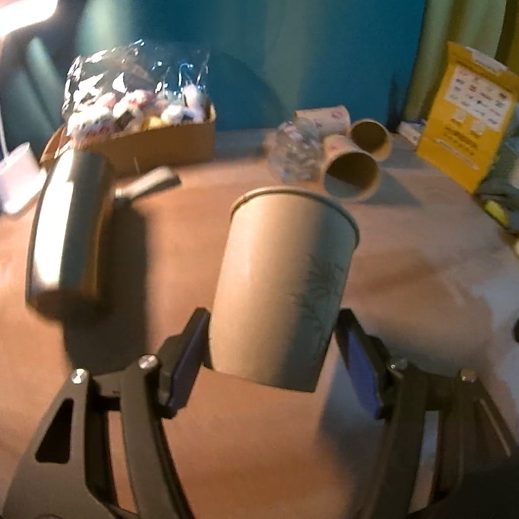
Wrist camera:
How far does the camera sit from the plain beige paper cup seen at (292,240) (centimetres)? -> Approximately 9.8 cm.
Estimate the distance between the camera and the yellow box seen at (462,155). I need it in centimetres. -> Approximately 33.7 cm.
Confirm or deny: the plain beige paper cup seen at (292,240) is wider than 8 cm. Return a boolean. -> False
